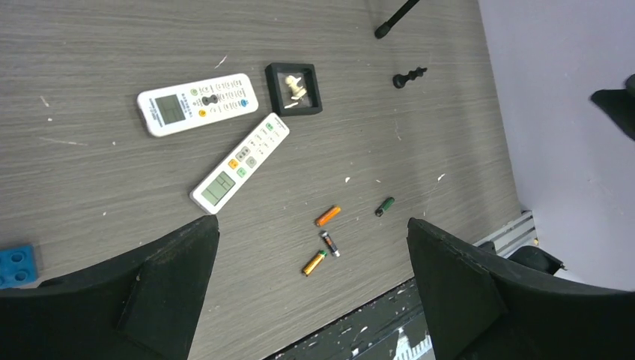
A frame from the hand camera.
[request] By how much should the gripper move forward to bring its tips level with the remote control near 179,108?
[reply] approximately 20.6 cm
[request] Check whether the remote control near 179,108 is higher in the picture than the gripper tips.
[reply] yes
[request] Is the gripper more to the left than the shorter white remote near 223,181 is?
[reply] no
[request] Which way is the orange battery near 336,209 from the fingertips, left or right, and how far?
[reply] 3.1 cm to the right
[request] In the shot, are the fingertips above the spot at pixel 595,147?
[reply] no
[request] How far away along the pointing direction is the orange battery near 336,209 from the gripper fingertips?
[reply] approximately 19.0 cm
